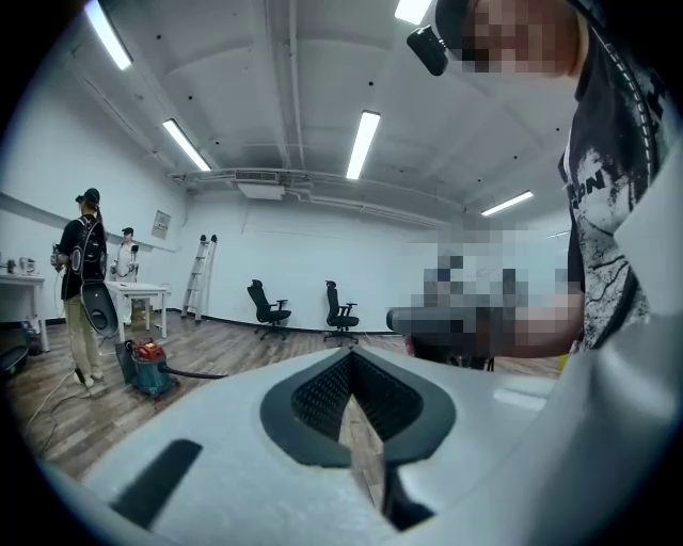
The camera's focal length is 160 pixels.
**Question:** Estimate how far from the lens the spot at (382, 296) is. In metres, please. Roughly is fine. Reply in plain English.
**Answer:** Maybe 3.5 m.

**Question:** Guess how far the pale metal ladder near (200, 275) is from the lens. In metres, please. Roughly is fine. Reply in plain English.
**Answer:** I'd estimate 2.7 m.

**Question:** From this vantage point, how far off is the spot at (387, 146) in metres? Roughly is fine. Reply in plain English.
**Answer:** The camera is 2.5 m from the spot at (387, 146).

**Question:** Report the depth value at the spot at (342, 197). In metres, please. Roughly is fine. Reply in plain English.
**Answer:** Looks like 3.2 m.

